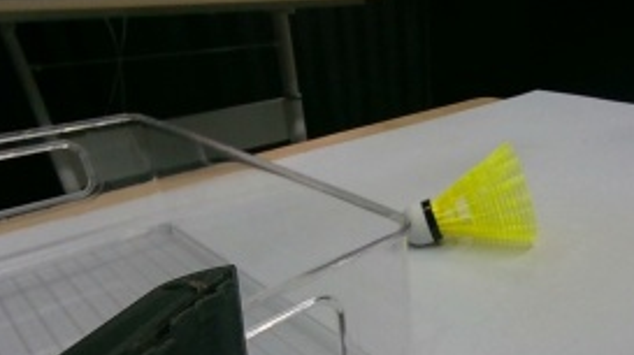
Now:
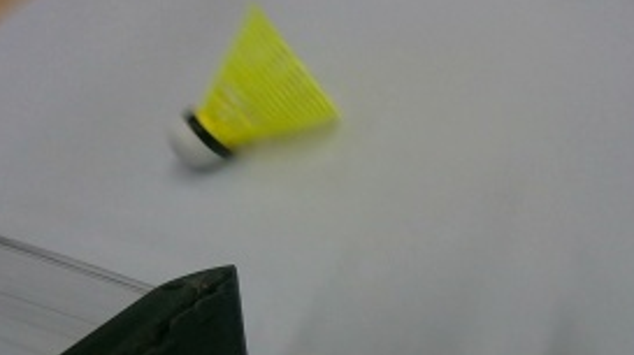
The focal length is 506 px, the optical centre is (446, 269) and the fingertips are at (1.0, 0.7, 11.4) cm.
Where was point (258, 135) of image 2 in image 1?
[468, 234]
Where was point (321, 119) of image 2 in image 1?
[521, 238]
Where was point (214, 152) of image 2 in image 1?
[431, 235]
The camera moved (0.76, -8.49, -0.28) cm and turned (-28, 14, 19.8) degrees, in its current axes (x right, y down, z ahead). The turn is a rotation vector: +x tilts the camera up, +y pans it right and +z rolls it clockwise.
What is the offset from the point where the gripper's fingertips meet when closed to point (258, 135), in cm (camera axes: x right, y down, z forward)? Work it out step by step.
Match in image 1: (468, 234)
Lens distortion: small
Without the rotation = (468, 234) rotated by (28, -14, -19.8) degrees = (270, -29)
Parallax in y = -29 − 135 = -164 px
Pixels from centre = -29 − 269 = -298 px
Depth = (focal length × move down − pixels from centre × move ahead) ÷ parallax = (506 × (-8.49) − (-298) × (-0.28)) ÷ (-164) = (-4295.94 − 83.44) ÷ (-164) = -4379.38 ÷ (-164) = 26.7 cm
Right of the camera = (x − centre x) × depth ÷ focal length = (258 − 446) × 26.7 ÷ 506 = -9.9 cm
Down from the camera = (y − centre y) × depth ÷ focal length = (135 − 269) × 26.7 ÷ 506 = -7.1 cm
Offset = (right, down, depth) − fingertips = (-9.9, -7.1, 26.7) − (1.0, 0.7, 11.4) = (-10.9, -7.8, 15.3) cm
Between the fingers? no
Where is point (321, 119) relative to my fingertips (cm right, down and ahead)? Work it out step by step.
Match in image 1: (521, 238)
Lens distortion: small
Without the rotation = (521, 238) rotated by (28, -14, -19.8) degrees = (333, -43)
Parallax in y = -43 − 119 = -162 px
Pixels from centre = -43 − 269 = -312 px
Depth = (focal length × move down − pixels from centre × move ahead) ÷ parallax = (506 × (-8.49) − (-312) × (-0.28)) ÷ (-162) = (-4295.94 − 87.36) ÷ (-162) = -4383.3 ÷ (-162) = 27.1 cm
Right of the camera = (x − centre x) × depth ÷ focal length = (321 − 446) × 27.1 ÷ 506 = -6.7 cm
Down from the camera = (y − centre y) × depth ÷ focal length = (119 − 269) × 27.1 ÷ 506 = -8.0 cm
Offset = (right, down, depth) − fingertips = (-6.7, -8.0, 27.1) − (1.0, 0.7, 11.4) = (-7.7, -8.7, 15.7) cm
Between the fingers? no
